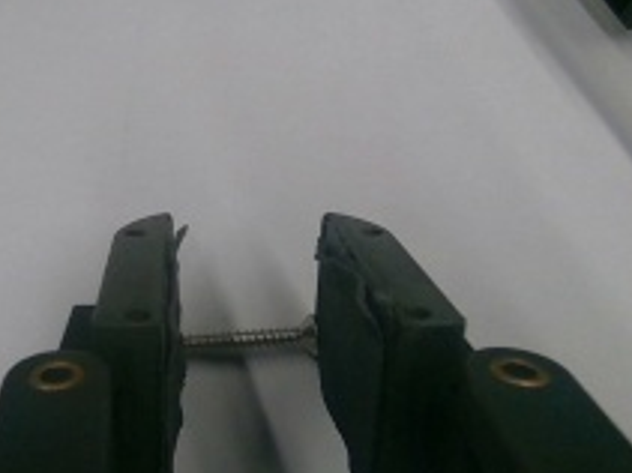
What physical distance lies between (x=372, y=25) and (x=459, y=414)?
0.349 feet

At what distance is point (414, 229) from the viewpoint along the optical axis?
129mm

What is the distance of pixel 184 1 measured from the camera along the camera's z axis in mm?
148

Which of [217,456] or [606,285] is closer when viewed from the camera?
[217,456]

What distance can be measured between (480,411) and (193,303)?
6.1cm

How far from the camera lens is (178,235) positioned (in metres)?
0.115

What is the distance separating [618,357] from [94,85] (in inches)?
4.39

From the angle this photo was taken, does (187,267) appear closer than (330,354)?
No

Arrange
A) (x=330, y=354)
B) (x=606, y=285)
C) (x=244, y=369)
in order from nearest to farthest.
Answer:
(x=330, y=354)
(x=244, y=369)
(x=606, y=285)

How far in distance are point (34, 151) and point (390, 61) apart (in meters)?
0.079

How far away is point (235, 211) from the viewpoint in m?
0.124

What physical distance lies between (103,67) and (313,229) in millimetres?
58

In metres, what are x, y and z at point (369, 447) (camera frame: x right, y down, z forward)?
(0.006, 0.024, 0.076)

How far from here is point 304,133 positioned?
135 millimetres

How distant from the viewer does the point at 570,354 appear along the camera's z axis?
0.122 metres

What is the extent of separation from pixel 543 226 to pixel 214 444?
2.94 inches

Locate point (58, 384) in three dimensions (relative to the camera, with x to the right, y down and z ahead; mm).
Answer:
(-24, 14, 59)

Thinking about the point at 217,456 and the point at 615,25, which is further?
the point at 615,25

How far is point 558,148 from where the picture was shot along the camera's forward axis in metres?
0.143

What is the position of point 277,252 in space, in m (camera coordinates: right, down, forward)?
(-0.008, 0.003, 0.121)

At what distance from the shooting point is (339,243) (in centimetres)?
9.0

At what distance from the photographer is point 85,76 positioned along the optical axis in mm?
133

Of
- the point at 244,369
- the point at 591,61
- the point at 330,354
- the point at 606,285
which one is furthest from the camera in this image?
the point at 591,61
